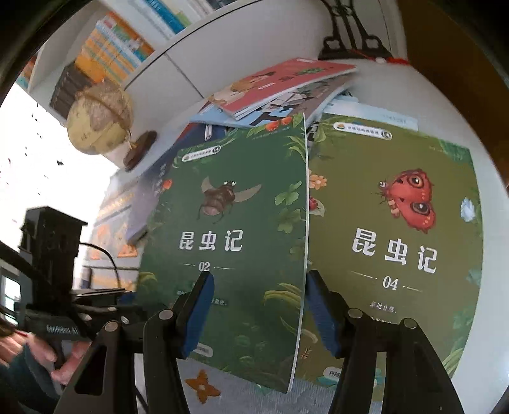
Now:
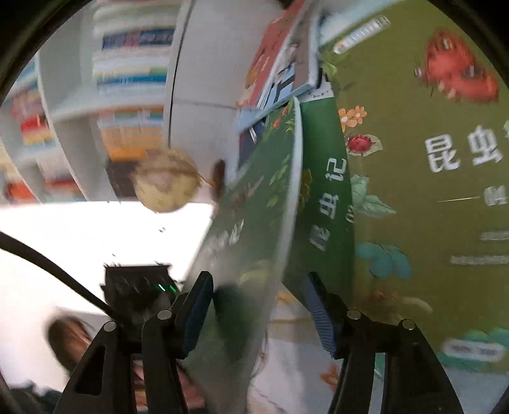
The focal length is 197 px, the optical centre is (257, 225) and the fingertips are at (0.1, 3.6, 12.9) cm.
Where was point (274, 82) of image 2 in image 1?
[261, 108]
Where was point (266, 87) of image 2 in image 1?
[253, 106]
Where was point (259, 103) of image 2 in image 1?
[238, 114]
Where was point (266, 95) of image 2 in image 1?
[247, 112]
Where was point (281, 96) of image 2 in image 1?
[260, 124]
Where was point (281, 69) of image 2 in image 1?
[276, 104]
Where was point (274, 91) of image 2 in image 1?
[257, 115]
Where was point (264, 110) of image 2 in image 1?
[236, 123]
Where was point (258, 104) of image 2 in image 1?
[236, 114]
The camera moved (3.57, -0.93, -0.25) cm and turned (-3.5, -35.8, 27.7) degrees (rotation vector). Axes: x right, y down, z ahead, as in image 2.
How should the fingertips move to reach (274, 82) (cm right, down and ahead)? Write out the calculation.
Match in image 1: (261, 108)
Lens distortion: too large to triangulate
Estimated depth ≈ 18.3 cm
Right of the camera ≈ 2.0 cm
Down from the camera ≈ -16.6 cm
Offset = (right, down, depth) - fingertips = (2.0, -16.6, 18.3) - (0.1, 3.6, 12.9) = (1.9, -20.2, 5.4) cm
If I closed now, would that point be between the fingertips? no
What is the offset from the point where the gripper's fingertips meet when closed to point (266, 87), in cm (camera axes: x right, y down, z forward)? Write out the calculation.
Match in image 1: (253, 106)
Lens distortion: too large to triangulate
Estimated depth ≈ 20.1 cm
Right of the camera ≈ 1.2 cm
Down from the camera ≈ -17.3 cm
Offset = (right, down, depth) - fingertips = (1.2, -17.3, 20.1) - (0.1, 3.6, 12.9) = (1.1, -20.9, 7.2) cm
If I closed now, would that point be between the fingertips? no
